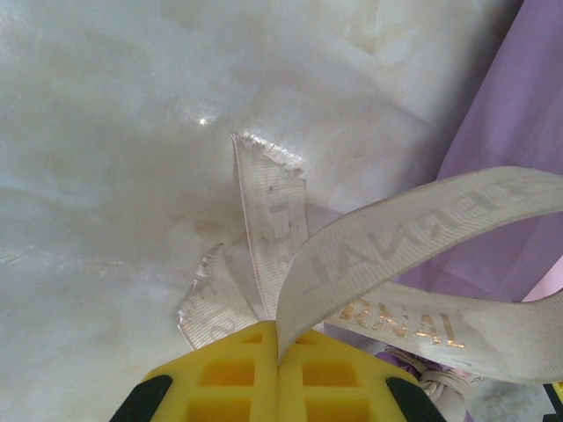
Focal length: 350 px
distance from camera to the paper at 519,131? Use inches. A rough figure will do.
4 inches.
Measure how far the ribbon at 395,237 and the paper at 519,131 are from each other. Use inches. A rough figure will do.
3 inches.
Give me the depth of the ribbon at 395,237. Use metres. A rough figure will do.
0.07 metres.
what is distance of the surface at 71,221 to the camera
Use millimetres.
93 millimetres.
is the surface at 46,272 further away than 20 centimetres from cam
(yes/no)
No.
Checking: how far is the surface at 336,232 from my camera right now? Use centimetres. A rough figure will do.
8 centimetres.
